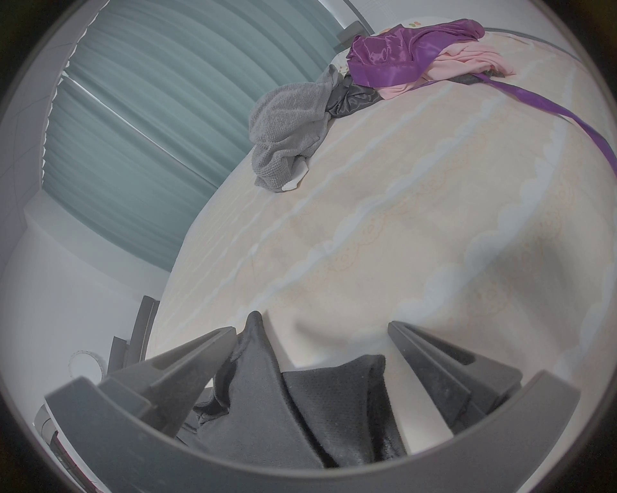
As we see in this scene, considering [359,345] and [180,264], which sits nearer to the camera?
[359,345]

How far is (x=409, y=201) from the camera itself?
0.105m

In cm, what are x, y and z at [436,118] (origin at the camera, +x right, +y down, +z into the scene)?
(13.3, -13.3, 11.8)

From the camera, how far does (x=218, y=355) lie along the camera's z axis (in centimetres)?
7.3

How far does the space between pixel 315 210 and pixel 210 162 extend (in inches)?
58.66

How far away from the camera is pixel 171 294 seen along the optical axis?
1.746 ft

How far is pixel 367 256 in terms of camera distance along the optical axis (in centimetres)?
10.8

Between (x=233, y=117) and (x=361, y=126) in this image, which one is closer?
(x=361, y=126)

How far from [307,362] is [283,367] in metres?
0.022

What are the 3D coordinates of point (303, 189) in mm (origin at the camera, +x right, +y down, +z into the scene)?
(-6, -75, 210)

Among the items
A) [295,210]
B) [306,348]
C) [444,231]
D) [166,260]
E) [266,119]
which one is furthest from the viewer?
[166,260]

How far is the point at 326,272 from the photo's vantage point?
0.123 meters

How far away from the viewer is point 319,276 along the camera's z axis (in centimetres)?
12.6

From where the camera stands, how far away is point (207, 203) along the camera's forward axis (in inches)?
39.42

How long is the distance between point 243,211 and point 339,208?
0.820 ft

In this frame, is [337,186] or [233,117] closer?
[337,186]

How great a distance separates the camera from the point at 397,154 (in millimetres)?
132

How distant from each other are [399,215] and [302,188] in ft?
0.457

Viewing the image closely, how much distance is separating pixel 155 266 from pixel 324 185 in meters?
2.737

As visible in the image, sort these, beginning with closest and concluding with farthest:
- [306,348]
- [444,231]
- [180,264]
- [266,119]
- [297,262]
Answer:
[444,231], [306,348], [297,262], [266,119], [180,264]

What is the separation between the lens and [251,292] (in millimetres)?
176

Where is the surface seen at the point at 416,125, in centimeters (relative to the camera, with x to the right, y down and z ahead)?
(11.5, -12.8, 13.2)

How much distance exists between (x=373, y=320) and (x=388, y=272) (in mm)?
29
